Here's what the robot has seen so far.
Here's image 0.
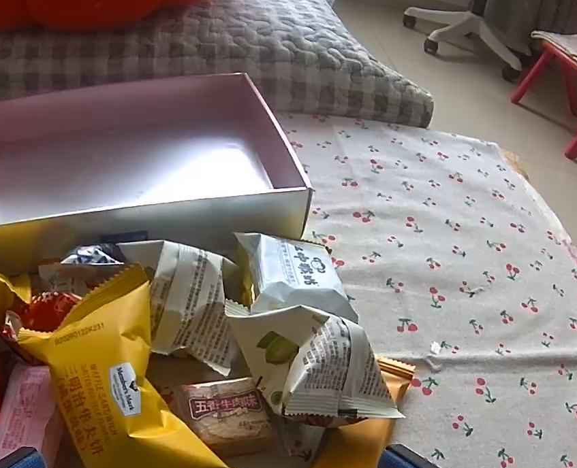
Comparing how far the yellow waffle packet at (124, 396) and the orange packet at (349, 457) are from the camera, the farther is the orange packet.
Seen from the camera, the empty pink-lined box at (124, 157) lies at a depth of 0.42 meters.
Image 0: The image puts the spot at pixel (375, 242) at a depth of 0.38 meters.
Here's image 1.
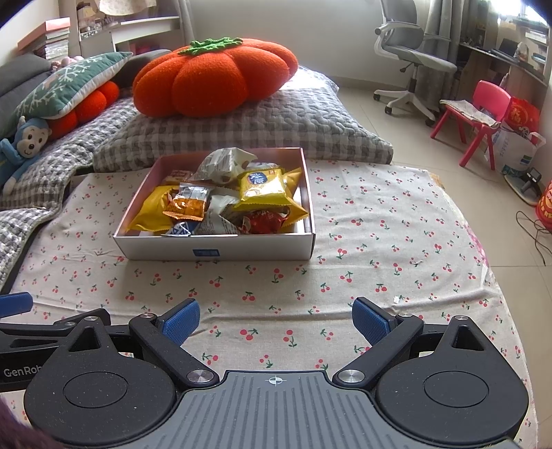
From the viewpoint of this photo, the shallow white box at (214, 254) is 0.30 meters away.
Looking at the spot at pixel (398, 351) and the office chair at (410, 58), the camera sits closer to the spot at pixel (398, 351).
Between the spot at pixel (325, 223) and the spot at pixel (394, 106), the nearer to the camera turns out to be the spot at pixel (325, 223).
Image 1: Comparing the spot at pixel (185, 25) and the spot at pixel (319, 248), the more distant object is the spot at pixel (185, 25).
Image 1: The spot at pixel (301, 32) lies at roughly 1.57 meters from the camera.
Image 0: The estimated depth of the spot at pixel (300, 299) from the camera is 0.27 meters.
